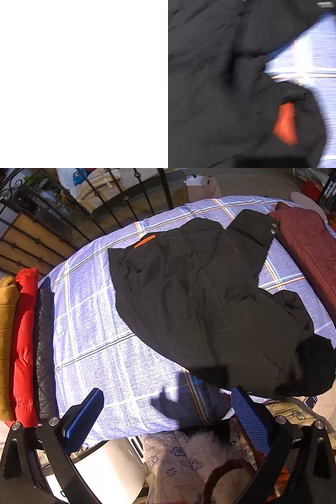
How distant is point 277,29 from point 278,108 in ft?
0.490

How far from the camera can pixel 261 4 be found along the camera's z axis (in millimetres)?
373

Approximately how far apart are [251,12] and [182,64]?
169 millimetres

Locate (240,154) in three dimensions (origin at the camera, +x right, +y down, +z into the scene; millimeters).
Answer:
(-17, 106, 275)

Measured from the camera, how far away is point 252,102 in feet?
1.006

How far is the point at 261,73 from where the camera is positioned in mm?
325

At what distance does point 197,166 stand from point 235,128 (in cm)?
8.5

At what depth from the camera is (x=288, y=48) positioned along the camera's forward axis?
0.368 metres

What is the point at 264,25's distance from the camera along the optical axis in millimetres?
356

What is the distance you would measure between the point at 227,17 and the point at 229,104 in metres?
0.180

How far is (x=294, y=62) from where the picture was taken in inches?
14.11

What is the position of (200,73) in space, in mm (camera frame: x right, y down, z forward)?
(-88, -19, 318)

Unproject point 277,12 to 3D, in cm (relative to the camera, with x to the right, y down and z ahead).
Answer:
(5.3, -14.4, 36.3)

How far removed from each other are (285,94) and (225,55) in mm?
125

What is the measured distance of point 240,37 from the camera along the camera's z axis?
1.154 feet

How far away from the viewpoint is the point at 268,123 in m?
0.291

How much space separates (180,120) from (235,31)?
0.629 ft

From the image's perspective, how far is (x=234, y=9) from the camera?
0.368 metres
